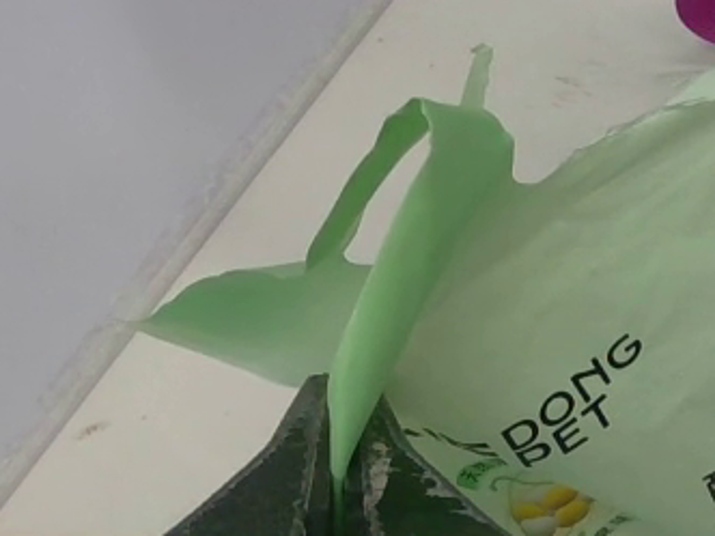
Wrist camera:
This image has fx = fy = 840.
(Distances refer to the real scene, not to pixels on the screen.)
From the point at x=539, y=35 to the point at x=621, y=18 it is six centimetres.
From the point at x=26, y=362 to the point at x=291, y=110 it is twenty-nine centimetres.
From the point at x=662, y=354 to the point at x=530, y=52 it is forty-seven centimetres.
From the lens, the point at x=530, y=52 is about fifty-eight centimetres away.
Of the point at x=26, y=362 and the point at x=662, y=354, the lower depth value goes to the point at x=662, y=354.
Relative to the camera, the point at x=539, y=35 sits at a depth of fifty-eight centimetres.
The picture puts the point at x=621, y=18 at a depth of fifty-five centimetres.
